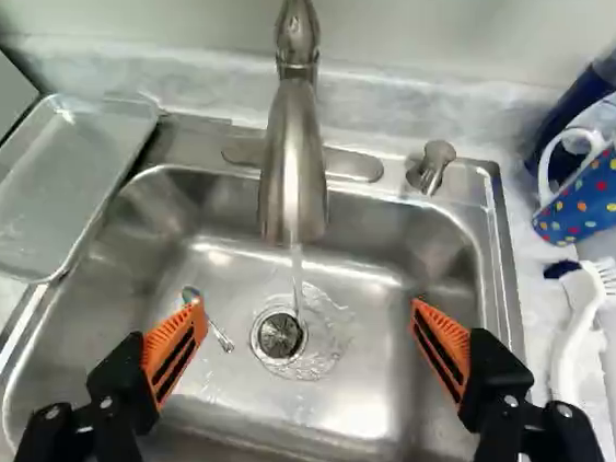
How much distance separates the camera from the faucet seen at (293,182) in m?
Approximately 0.172 m.
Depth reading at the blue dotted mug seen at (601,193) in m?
Approximately 0.282 m.
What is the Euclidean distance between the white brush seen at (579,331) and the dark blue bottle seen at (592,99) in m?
Approximately 0.262 m.
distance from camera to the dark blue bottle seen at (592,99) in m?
Approximately 0.287 m.
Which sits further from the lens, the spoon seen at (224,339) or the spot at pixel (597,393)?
The spoon seen at (224,339).
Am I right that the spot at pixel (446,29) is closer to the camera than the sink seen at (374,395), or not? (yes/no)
Yes.
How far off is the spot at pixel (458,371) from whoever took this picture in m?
Approximately 0.121 m.
